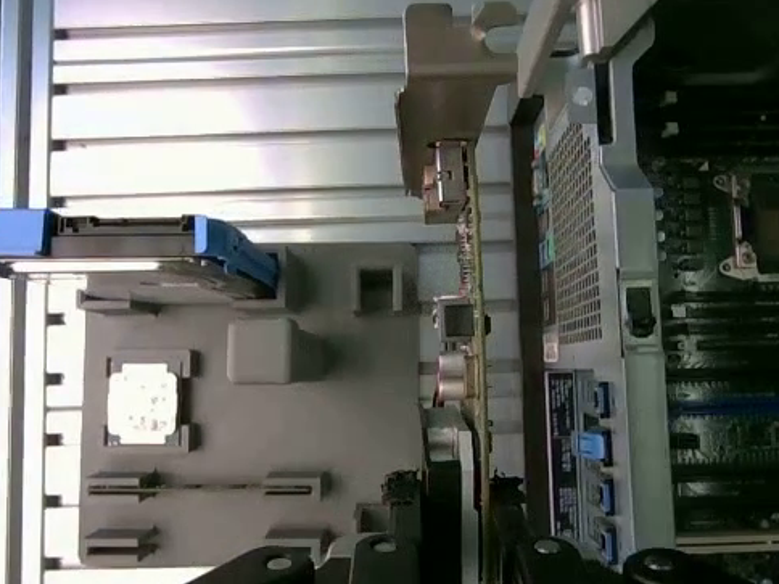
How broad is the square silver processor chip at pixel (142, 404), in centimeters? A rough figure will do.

4 centimeters.

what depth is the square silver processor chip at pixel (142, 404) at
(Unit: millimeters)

391 millimeters.

